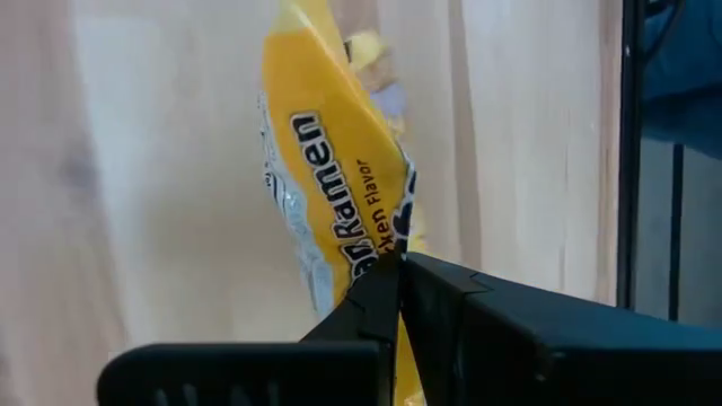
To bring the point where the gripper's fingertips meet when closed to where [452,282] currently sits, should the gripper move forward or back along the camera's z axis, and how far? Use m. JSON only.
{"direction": "back", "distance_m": 0.036}

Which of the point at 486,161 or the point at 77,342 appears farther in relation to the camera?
the point at 486,161

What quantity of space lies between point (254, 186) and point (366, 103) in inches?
3.56

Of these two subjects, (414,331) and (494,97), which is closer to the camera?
(414,331)

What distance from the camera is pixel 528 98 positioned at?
222mm

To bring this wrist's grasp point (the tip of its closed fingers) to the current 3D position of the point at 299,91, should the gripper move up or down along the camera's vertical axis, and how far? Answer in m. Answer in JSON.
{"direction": "up", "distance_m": 0.049}

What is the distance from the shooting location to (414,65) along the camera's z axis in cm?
19.2

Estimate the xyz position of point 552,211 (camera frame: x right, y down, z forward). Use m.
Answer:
(0.122, 0.003, 0.237)

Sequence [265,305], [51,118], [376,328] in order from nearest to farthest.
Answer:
[376,328] → [51,118] → [265,305]

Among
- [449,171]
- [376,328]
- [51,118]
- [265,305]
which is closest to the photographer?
[376,328]

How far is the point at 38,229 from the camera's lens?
0.463 feet

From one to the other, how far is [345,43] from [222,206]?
97 millimetres

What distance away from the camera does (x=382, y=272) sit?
3.51 inches

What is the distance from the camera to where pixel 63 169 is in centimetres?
14.2

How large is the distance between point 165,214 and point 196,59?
0.224 feet

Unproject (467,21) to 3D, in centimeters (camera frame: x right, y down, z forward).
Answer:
(5.7, -10.3, 20.2)

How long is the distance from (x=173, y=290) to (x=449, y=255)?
14.3cm

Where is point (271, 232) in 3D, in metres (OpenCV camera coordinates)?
(-0.044, 0.012, 0.174)

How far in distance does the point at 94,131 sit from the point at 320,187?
10.9 cm

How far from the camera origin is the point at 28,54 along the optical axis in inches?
5.33

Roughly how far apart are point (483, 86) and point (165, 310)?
20.0cm

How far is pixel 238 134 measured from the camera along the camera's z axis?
0.16 m

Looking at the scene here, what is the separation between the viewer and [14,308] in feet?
0.46

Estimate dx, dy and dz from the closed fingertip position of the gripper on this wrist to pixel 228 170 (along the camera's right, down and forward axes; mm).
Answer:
(-71, -35, 55)

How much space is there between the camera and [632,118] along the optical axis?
259mm

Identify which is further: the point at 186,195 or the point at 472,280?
the point at 186,195

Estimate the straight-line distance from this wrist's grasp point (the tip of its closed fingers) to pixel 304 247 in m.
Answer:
0.03
